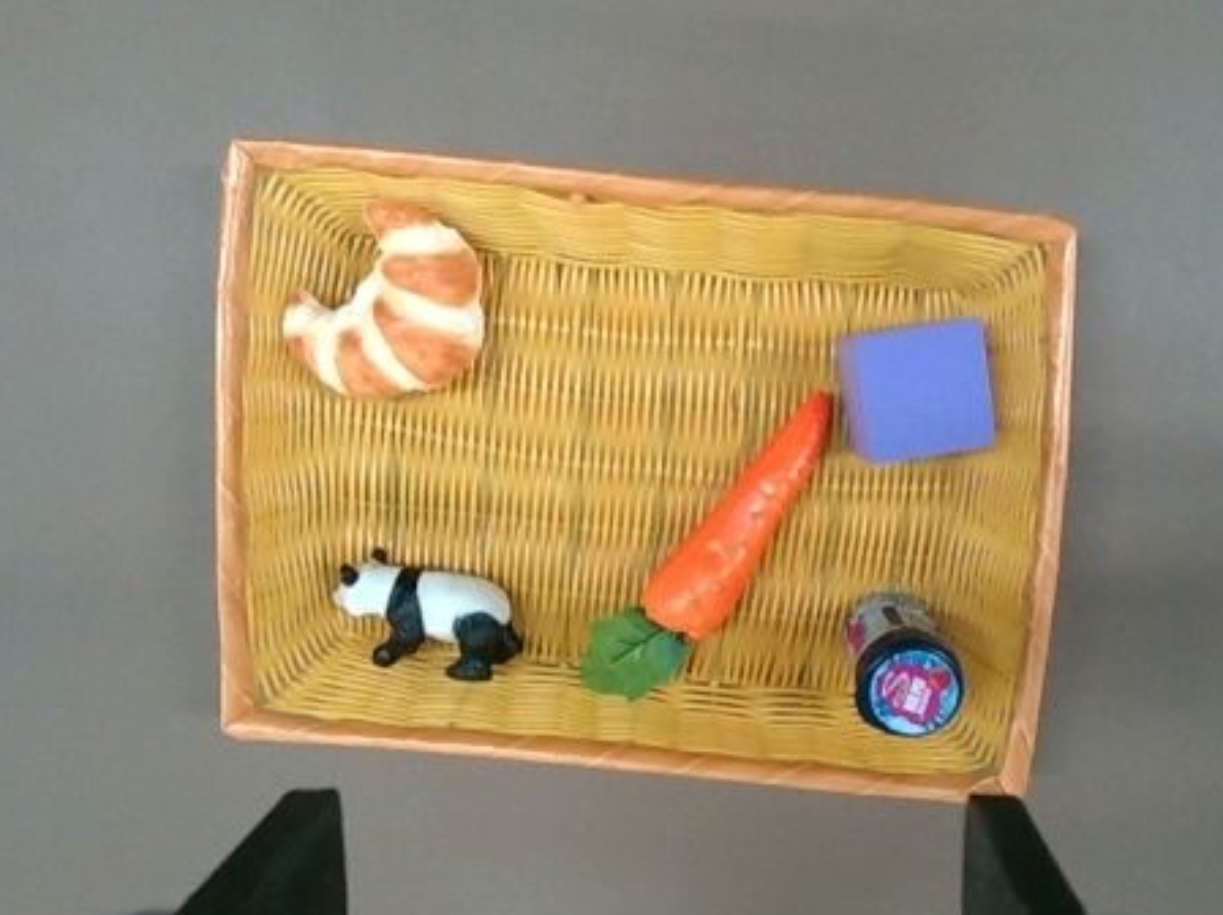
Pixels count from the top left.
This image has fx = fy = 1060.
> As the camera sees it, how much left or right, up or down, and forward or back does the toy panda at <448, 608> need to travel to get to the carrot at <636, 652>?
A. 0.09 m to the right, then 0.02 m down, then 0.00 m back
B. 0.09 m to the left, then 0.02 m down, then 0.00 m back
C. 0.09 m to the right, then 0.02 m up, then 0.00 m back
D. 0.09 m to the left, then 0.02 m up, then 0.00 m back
A. 0.09 m to the right, then 0.02 m down, then 0.00 m back
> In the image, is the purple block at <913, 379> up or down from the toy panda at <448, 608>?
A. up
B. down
A. up
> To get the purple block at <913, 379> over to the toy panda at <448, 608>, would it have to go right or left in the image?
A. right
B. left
B. left
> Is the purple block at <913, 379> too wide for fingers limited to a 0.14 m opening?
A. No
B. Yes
A. No
